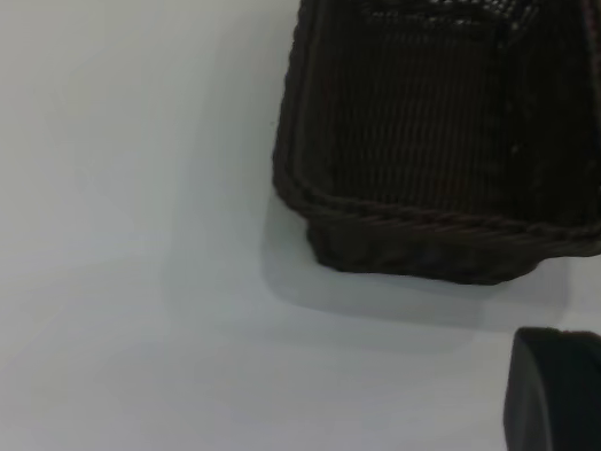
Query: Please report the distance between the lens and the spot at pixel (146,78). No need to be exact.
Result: 57 centimeters.
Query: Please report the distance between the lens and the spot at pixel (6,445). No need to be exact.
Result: 41 centimeters.
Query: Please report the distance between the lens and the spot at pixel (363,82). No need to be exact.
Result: 56 centimeters.
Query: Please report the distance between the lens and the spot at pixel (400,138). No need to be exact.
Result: 53 centimeters.
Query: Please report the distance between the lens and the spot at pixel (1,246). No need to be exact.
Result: 48 centimeters.
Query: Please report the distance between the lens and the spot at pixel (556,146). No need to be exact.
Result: 47 centimeters.
